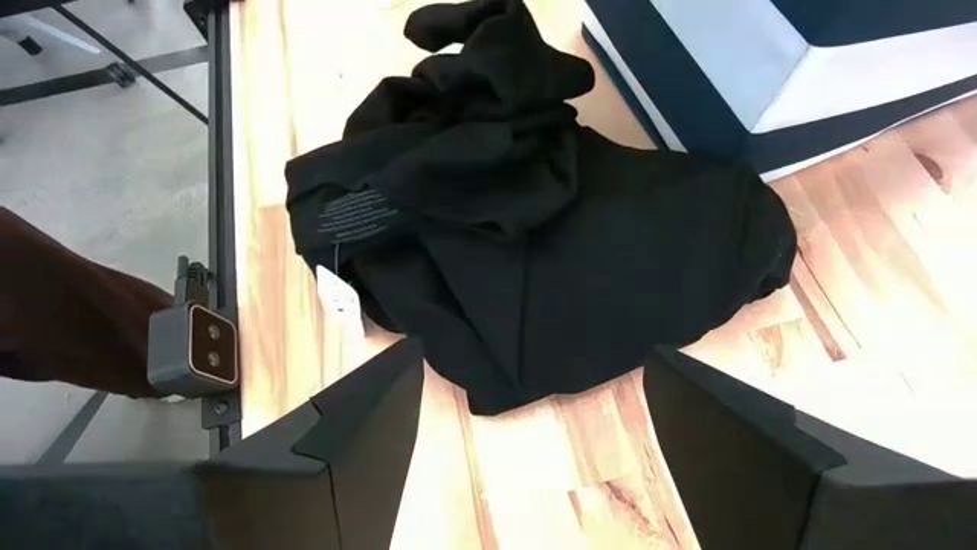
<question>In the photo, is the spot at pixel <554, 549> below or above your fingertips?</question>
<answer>Below.</answer>
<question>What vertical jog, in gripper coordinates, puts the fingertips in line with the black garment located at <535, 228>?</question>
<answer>2.2 cm down.</answer>
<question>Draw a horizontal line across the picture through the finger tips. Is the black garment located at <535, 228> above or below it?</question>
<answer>Above.</answer>
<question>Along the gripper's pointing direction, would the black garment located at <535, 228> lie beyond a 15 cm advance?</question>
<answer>Yes.</answer>
